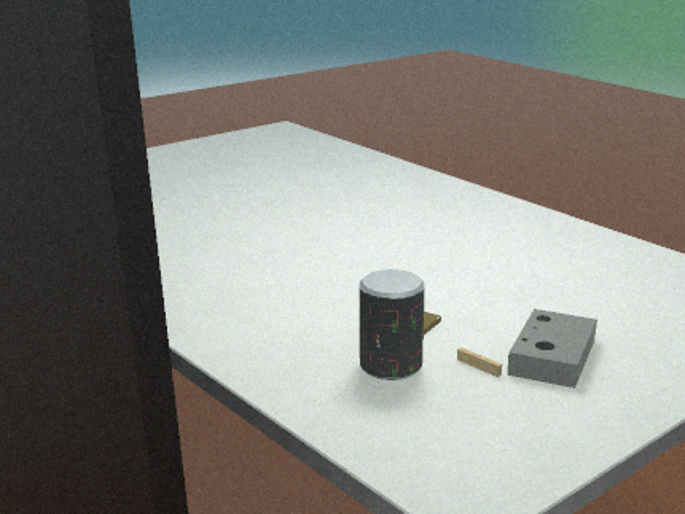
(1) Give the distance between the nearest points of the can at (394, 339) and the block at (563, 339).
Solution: 9.9 cm
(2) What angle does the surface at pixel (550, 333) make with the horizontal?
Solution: 1 degree
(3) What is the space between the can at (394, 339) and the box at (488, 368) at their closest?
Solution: 4.3 cm
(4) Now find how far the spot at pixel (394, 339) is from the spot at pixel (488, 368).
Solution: 12.2 cm
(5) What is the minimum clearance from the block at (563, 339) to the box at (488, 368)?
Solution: 0.7 cm
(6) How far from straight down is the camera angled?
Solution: 67 degrees
